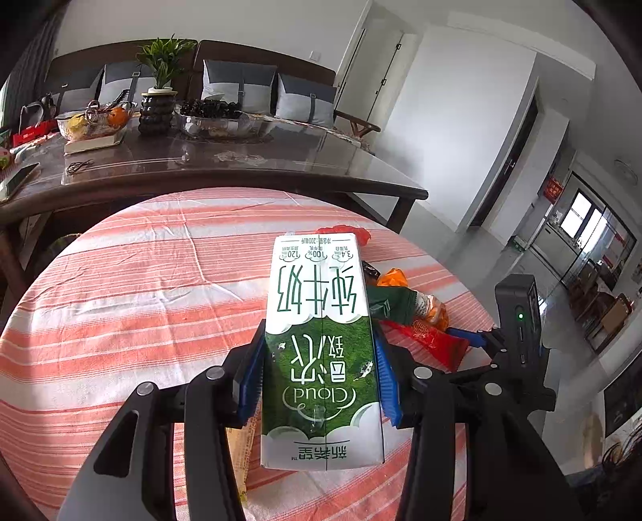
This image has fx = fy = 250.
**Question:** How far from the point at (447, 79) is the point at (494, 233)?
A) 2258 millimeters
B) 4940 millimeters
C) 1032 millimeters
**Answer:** A

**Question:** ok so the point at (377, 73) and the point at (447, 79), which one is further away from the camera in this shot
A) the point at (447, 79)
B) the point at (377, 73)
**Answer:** B

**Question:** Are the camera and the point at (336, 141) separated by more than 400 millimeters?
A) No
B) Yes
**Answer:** B

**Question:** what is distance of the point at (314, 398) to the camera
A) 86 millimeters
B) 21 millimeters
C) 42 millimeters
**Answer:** A

